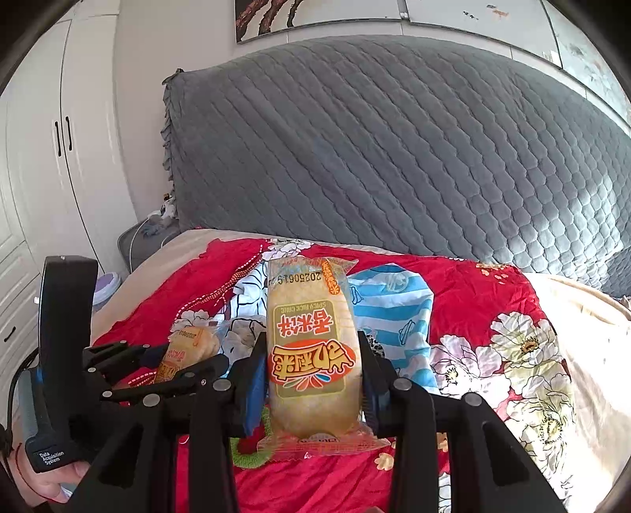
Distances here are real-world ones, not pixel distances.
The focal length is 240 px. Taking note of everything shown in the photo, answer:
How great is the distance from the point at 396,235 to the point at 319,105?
37.9 cm

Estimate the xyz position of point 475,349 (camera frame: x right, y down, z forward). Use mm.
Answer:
(238, 108, 286)

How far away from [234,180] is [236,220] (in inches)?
4.91

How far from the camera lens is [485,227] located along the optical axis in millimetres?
478

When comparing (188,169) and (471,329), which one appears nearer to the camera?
(471,329)

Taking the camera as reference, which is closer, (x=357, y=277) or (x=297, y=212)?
(x=357, y=277)

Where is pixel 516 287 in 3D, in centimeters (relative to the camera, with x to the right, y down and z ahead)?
(39.6, 2.3, 35.0)

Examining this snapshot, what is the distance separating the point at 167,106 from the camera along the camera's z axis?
603 mm

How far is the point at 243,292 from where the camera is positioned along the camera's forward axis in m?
0.385

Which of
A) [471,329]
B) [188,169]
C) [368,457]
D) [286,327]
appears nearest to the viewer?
[286,327]

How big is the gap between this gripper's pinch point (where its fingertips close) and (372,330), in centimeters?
24.5

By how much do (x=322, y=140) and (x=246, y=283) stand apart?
391mm

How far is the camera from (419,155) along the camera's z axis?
1.537ft

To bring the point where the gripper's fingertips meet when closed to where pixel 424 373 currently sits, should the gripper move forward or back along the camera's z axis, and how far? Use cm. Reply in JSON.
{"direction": "forward", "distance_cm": 9.3}

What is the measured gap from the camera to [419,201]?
51.7cm

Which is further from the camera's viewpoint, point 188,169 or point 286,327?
point 188,169

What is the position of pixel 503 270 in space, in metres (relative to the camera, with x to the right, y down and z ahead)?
(0.411, -0.011, 0.408)

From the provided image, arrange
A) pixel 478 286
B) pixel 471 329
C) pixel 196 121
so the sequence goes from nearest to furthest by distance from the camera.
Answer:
pixel 471 329, pixel 478 286, pixel 196 121

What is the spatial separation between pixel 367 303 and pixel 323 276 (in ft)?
0.934

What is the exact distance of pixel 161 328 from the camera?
0.372 meters

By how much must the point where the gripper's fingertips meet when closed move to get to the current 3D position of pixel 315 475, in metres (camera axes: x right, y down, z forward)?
(0.001, 0.176, 0.064)

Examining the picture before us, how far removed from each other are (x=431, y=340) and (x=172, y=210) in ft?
3.739

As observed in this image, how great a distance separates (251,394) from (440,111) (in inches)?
24.08

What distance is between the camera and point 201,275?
0.499m

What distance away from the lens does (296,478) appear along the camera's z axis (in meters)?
0.191

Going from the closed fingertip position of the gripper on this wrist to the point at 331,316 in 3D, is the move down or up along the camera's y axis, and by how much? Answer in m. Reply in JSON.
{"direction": "up", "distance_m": 0.019}

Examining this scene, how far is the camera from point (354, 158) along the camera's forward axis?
0.523 metres
